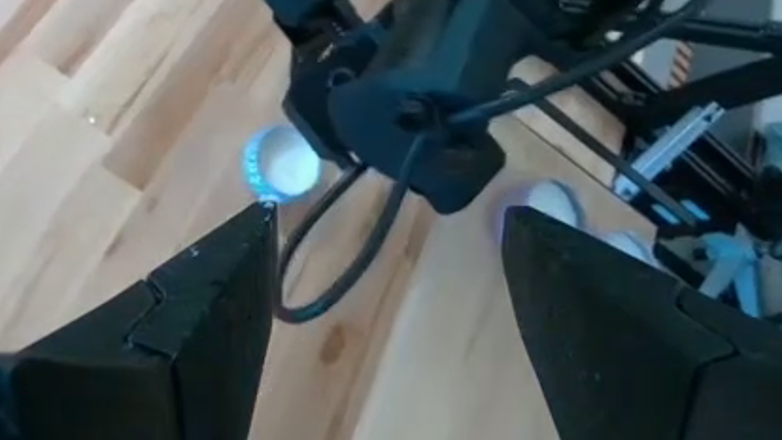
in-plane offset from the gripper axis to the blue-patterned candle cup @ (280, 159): left by 57 mm, down by 134 mm
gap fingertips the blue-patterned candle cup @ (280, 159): 395 mm
